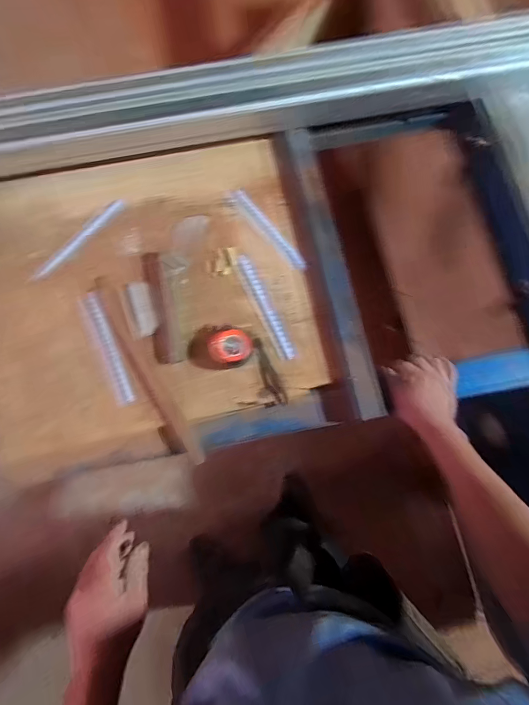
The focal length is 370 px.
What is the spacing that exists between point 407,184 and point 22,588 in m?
1.934

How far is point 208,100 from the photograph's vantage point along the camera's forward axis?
0.824 m

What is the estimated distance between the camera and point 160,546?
130.9 cm

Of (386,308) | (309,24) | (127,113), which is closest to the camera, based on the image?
(127,113)

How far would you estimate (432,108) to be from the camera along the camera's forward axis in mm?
710

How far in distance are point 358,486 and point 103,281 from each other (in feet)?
4.481

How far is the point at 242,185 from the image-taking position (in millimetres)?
656

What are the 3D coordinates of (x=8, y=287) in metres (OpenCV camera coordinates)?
(-0.411, -0.105, 0.593)

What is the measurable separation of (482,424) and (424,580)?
2.934ft

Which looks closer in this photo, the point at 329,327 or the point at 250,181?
the point at 329,327

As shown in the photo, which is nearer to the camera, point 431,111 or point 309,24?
point 431,111

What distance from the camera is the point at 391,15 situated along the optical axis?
1.103 metres

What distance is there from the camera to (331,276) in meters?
0.599

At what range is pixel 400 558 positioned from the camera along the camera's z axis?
57.03 inches

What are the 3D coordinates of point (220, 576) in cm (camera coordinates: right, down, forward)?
(-15.6, 80.0, 131.8)

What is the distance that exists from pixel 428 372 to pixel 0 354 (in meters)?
0.662

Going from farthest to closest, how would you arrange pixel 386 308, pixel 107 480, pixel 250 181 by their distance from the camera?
pixel 386 308, pixel 107 480, pixel 250 181

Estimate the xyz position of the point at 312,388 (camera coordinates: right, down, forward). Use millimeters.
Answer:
(76, 57, 586)

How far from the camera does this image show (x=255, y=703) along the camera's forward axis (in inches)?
10.23

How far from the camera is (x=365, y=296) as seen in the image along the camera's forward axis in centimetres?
152.6

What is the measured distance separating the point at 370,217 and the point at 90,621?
1.453 meters

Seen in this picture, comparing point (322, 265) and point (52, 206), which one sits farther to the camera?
point (52, 206)

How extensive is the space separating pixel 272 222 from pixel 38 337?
1.397ft
